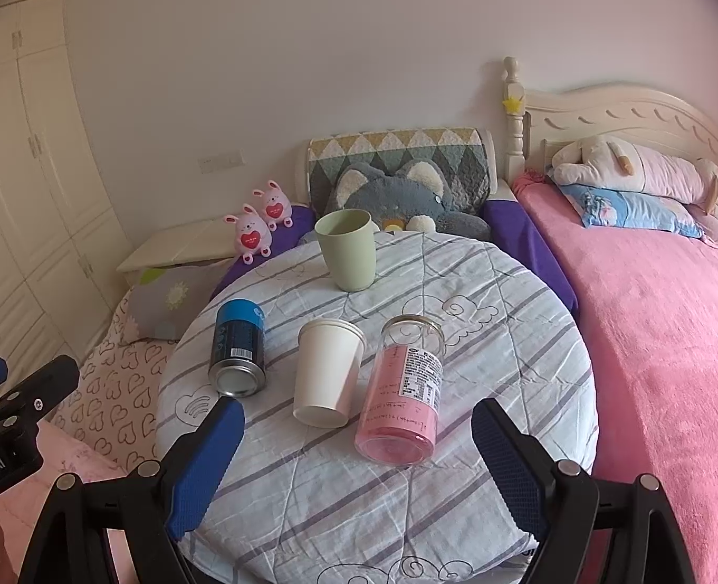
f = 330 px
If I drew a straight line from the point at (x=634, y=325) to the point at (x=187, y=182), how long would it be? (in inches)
~76.5 inches.

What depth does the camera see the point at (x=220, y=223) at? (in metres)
~1.570 metres.

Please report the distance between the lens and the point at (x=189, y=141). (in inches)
~54.2 inches.

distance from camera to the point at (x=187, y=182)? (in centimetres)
~152.3 centimetres.

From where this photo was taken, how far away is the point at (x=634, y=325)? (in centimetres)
~51.3 centimetres.

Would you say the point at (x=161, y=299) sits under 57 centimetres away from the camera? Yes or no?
No.

